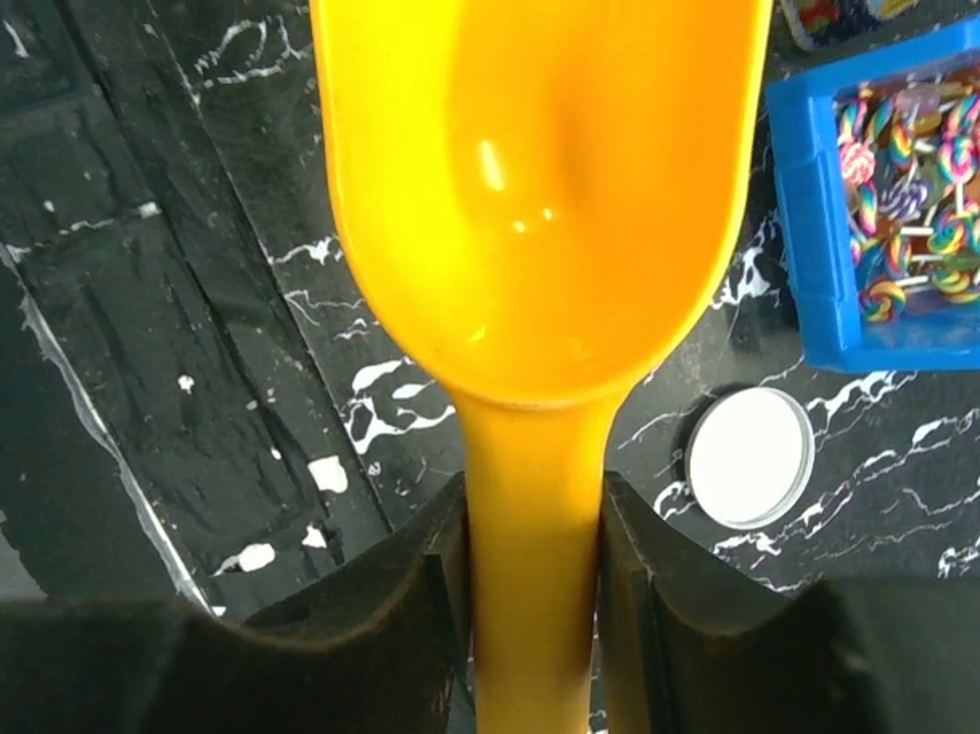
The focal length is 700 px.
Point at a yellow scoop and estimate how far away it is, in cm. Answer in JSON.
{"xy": [539, 119], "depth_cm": 10.2}
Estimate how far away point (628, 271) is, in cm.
10.1
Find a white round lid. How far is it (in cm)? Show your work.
Position in the image: (749, 459)
Edge pixels: (749, 390), (749, 528)
Apparent size = 528 - 390 = 138 px
Physical size ≈ 8.5 cm
Depth = focal length * physical size / apparent size = 700 * 8.5 / 138 = 43.1 cm
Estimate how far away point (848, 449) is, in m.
0.448
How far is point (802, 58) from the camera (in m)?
0.391
